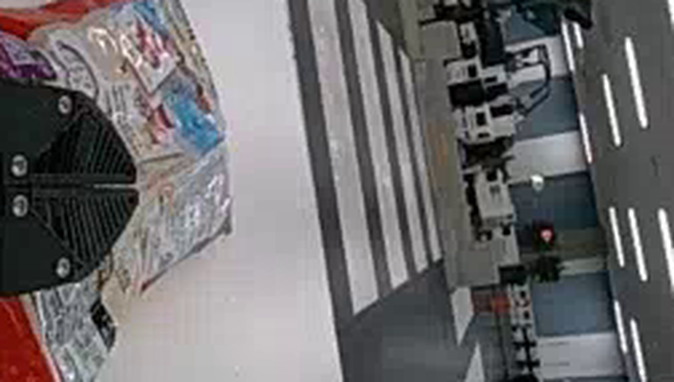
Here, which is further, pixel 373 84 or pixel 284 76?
pixel 373 84

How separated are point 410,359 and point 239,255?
4.01m

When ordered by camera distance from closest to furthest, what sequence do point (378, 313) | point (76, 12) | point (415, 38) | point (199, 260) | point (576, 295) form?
1. point (76, 12)
2. point (199, 260)
3. point (378, 313)
4. point (415, 38)
5. point (576, 295)

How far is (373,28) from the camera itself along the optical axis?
16.031 feet

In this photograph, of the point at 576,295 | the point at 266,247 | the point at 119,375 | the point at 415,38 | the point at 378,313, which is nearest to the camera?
the point at 119,375

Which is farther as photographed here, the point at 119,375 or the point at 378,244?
the point at 378,244

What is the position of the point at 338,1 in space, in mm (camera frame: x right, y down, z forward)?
(4, -1287, 3910)

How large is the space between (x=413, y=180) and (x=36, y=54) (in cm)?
532.3

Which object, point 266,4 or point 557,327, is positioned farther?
point 557,327

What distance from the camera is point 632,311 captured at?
1140.9 centimetres

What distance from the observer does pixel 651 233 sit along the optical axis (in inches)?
345.82

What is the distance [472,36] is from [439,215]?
3.59 m

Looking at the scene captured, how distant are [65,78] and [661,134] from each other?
810.6cm

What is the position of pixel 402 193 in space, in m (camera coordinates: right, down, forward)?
(0.543, 0.021, 4.913)

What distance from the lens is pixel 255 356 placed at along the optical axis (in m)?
0.44

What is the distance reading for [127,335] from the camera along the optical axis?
306mm

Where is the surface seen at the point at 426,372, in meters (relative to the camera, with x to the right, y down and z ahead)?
(0.712, 1.459, 4.706)

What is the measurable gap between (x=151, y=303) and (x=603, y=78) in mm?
11080

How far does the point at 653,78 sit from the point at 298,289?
25.384ft

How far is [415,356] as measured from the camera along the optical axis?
4446mm

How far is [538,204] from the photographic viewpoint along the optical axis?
46.074 ft

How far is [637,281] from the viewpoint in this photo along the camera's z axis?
33.886 feet

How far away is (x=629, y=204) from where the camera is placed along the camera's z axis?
9897 mm
